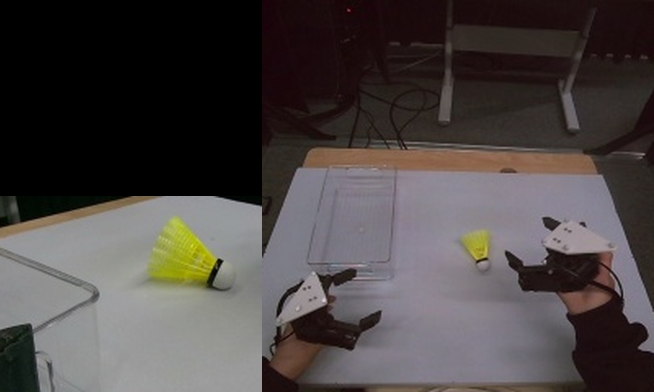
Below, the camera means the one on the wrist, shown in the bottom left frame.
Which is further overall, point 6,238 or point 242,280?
point 6,238

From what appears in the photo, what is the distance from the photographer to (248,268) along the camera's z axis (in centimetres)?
37.1

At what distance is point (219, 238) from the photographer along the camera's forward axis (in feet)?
1.503

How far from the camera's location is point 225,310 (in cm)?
29.3

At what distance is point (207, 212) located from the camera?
0.574 m

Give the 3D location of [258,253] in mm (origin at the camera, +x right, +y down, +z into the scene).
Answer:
(161, -52, 412)

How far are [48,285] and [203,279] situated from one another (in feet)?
0.613

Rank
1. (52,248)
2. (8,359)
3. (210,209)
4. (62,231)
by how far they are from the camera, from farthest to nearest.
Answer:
(210,209) → (62,231) → (52,248) → (8,359)

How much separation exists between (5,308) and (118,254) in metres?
0.204

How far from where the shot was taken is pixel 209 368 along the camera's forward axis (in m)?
0.224

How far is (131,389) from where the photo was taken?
0.208m

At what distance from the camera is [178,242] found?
31.5 cm

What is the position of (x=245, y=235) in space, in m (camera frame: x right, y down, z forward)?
(0.166, -0.085, 0.472)

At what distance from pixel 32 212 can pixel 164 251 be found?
1481 millimetres

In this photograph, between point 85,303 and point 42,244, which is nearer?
point 85,303

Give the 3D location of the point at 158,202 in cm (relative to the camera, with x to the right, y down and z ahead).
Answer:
(5.2, -16.4, 61.8)

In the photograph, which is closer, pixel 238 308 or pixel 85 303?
pixel 85 303

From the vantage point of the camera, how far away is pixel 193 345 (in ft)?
0.810

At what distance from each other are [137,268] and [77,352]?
0.229 m

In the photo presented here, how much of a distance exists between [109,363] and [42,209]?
1563mm

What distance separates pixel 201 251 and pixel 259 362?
0.433 feet

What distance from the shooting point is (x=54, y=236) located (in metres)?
0.456

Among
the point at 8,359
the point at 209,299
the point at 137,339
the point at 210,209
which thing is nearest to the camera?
the point at 8,359
